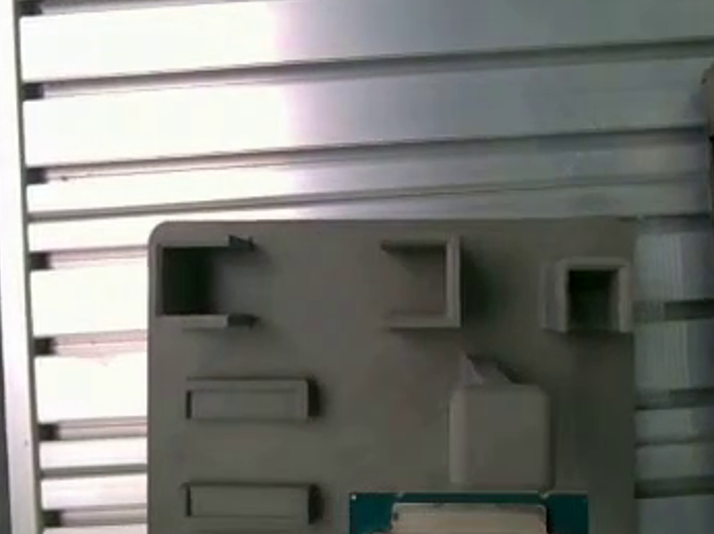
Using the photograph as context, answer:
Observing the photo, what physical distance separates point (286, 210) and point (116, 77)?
0.335 feet

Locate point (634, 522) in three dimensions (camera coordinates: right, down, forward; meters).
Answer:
(0.124, 0.114, 0.356)

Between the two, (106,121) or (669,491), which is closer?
(669,491)

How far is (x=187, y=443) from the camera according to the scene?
376 mm

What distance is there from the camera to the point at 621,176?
0.367 metres

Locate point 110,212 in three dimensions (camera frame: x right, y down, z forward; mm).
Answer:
(-114, -25, 392)

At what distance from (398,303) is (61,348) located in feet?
0.524

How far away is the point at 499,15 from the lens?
0.375 m

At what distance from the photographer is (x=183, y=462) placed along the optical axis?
376mm

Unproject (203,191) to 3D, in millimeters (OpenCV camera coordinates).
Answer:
(-70, -35, 387)

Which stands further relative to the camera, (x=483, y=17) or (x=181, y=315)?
(x=483, y=17)

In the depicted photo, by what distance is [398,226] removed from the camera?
0.372m

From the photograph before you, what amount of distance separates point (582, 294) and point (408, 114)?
11.3 cm

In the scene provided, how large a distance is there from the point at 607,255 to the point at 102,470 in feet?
0.826

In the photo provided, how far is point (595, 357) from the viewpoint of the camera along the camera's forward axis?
14.20 inches

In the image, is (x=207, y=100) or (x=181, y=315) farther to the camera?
(x=207, y=100)

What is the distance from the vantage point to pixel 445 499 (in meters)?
0.159

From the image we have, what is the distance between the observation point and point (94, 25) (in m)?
0.395

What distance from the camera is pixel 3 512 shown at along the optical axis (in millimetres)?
392

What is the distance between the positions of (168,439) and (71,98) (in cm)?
16.6

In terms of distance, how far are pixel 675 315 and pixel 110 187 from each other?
26.7cm
